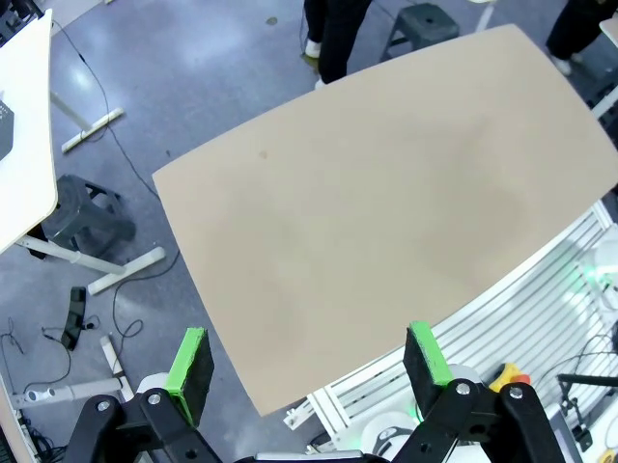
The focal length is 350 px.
Looking through the camera, the spot at pixel (603,273) is about 74.9 cm away.
Looking through the camera, the spot at pixel (383,362) is about 77.7 cm away.
The spot at pixel (543,214) and the spot at pixel (60,231) differ in depth, and the closer of them is the spot at pixel (543,214).
The camera sees the spot at pixel (541,338) at a depth of 76.1 cm.
The z-distance from the camera to the spot at pixel (499,23) is 193.0 cm.
From the lens, the spot at pixel (58,128) is about 190.6 cm away.
